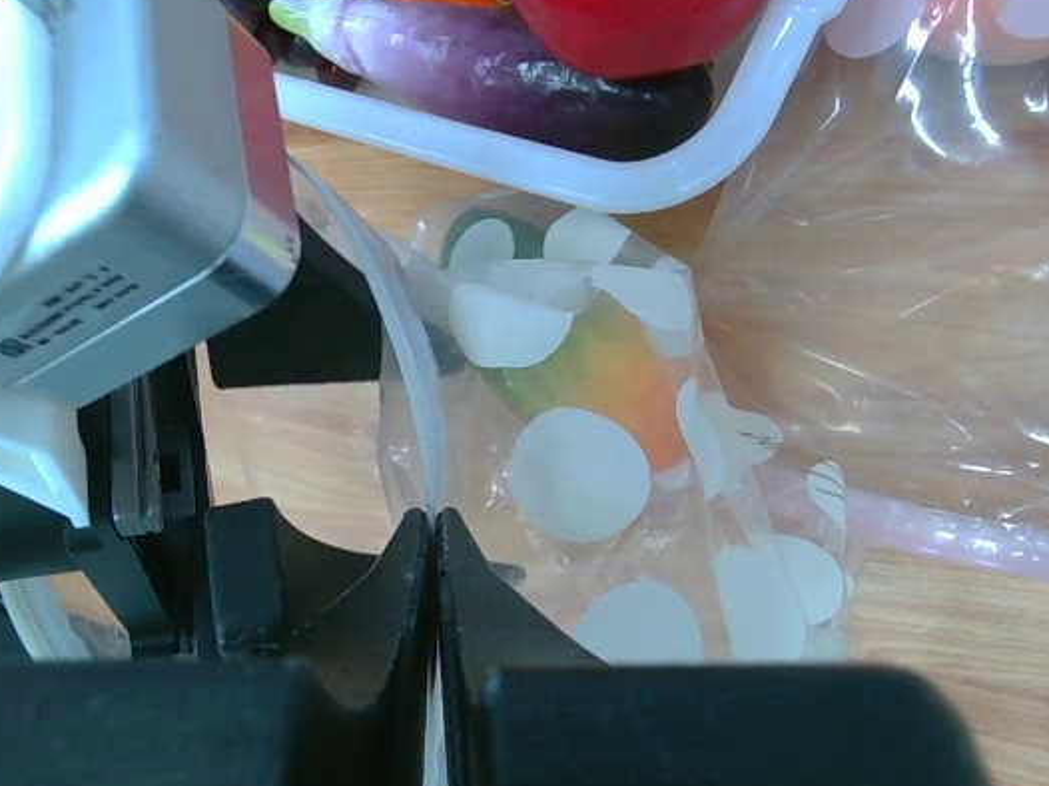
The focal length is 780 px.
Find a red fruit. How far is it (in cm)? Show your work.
Location: (645, 14)
Edge pixels: (523, 16), (752, 16)
Apparent span = 752 − 523 = 229 px
Actual span ≈ 5.8 cm
Distance = focal length × actual span / apparent span = 780 × 5.8 / 229 = 19.8 cm
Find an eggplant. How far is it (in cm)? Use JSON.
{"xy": [469, 64], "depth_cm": 26.2}
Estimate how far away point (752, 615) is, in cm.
17.4
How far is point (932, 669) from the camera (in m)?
0.259
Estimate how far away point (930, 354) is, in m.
0.262
